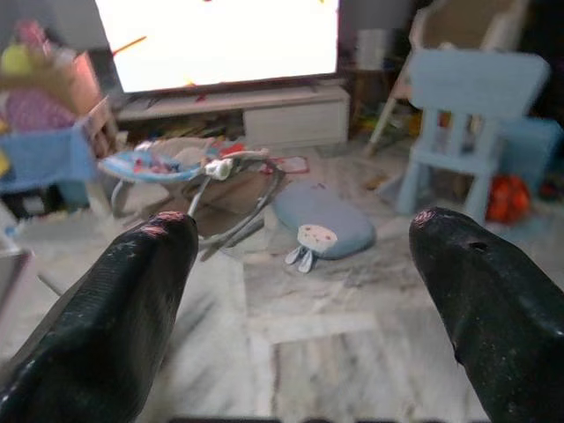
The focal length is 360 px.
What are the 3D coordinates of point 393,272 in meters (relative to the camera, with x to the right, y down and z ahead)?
(0.352, 0.201, 1.168)

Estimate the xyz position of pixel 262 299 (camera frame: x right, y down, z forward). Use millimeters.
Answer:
(-70, 271, 1107)

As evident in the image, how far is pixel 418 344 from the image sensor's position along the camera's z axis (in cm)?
95.2

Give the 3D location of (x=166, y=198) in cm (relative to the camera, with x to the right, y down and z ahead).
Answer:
(-53.0, -5.5, 161.8)

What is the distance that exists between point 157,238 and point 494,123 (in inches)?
49.04

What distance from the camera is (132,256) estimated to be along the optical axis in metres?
0.069

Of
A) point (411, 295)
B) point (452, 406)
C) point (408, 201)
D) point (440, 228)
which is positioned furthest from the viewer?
point (408, 201)

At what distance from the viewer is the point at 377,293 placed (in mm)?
1101

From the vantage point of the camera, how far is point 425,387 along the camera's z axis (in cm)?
86.2

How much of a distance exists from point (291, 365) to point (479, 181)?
86.7 cm

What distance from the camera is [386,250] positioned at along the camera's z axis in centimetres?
125.9

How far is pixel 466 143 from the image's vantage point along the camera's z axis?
127.3 cm

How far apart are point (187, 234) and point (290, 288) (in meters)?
1.070

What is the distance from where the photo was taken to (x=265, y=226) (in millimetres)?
1418

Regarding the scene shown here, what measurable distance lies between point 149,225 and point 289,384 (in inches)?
35.85

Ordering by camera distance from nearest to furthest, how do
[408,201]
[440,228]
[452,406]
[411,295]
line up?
1. [440,228]
2. [452,406]
3. [411,295]
4. [408,201]

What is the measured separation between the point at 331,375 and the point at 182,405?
0.367m

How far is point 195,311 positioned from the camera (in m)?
1.084

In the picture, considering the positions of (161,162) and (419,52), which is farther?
(161,162)

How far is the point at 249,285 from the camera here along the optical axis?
1156 millimetres

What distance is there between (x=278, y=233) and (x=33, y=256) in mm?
802

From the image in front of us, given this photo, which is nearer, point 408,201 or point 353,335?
point 353,335

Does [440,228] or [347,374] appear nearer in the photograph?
[440,228]
